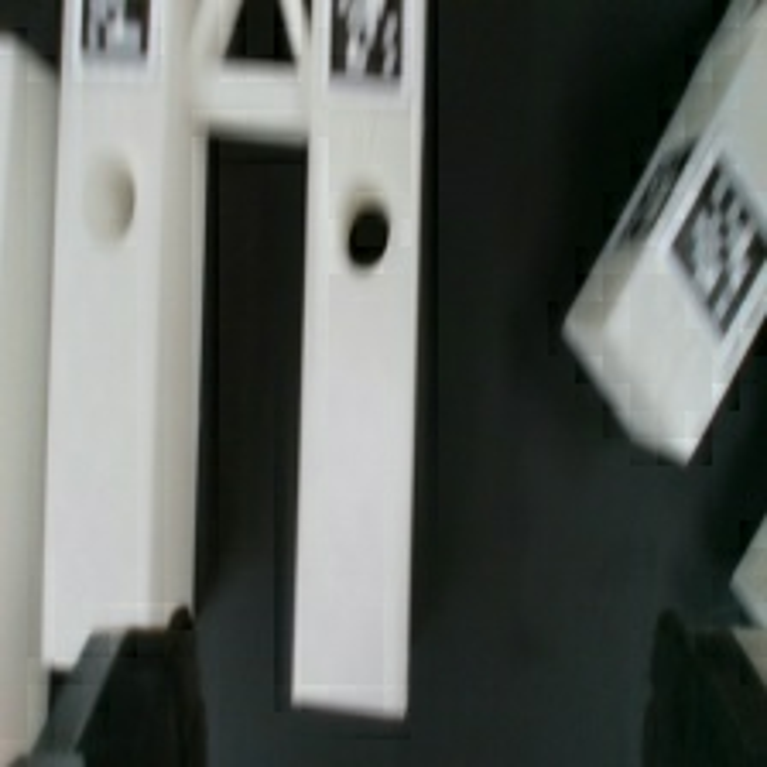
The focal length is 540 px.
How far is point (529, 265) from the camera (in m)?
0.174
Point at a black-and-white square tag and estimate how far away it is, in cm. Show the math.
Pixel: (368, 35)
Edges: (335, 39), (403, 43)
Apparent span = √((403 - 335)² + (43 - 39)²) = 68 px
True span ≈ 1.9 cm
Depth = focal length × true span / apparent span = 540 × 1.9 / 68 = 15.1 cm
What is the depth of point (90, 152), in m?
0.151
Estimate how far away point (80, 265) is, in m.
0.151
